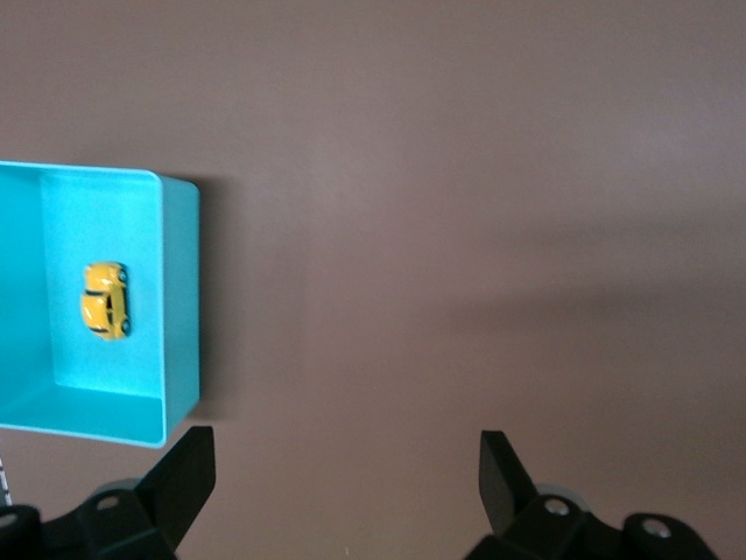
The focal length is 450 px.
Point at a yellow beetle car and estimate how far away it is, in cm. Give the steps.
Location: (101, 300)
Edges: (102, 262), (107, 340)
Span in pixels = √((107 − 102)² + (340 − 262)²) = 78 px
Real span ≈ 10.4 cm
Distance from the camera = focal length × real span / span in pixels = 450 × 10.4 / 78 = 60.0 cm
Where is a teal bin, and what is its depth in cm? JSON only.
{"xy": [71, 382], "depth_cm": 64.6}
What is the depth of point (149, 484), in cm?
11.5
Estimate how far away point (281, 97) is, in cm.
54.3
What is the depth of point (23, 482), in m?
0.680
